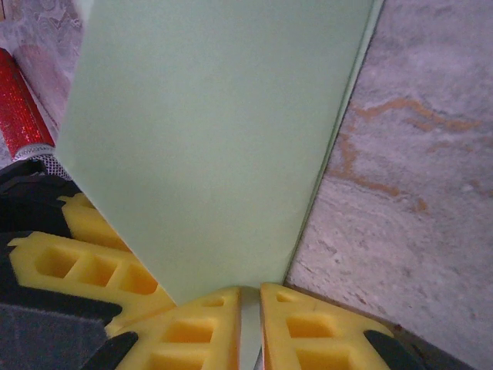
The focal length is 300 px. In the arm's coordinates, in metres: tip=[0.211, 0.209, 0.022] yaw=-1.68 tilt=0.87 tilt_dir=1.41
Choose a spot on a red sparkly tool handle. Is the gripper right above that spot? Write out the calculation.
Red sparkly tool handle: pixel (23, 126)
Spot straight below the gripper: (252, 298)
Offset right in the image ≈ -0.316 m
Offset up in the image ≈ 0.011 m
Image right, in the arm's axes = (cos(yaw), sin(yaw)) = (cos(-1.68), sin(-1.68)) = (-0.109, -0.994)
Image up, in the arm's axes = (-sin(yaw), cos(yaw)) = (0.994, -0.109)
Move = offset right · image right + offset up · image up = -0.316 · (-0.109, -0.994) + 0.011 · (0.994, -0.109) = (0.045, 0.313) m
New position = tip + move = (0.211, 0.209) + (0.045, 0.313) = (0.256, 0.522) m
Distance to move = √(0.045² + 0.313²) = 0.316 m
Lined up (within 0.02 m)? 0.316 ≥ 0.02, so no
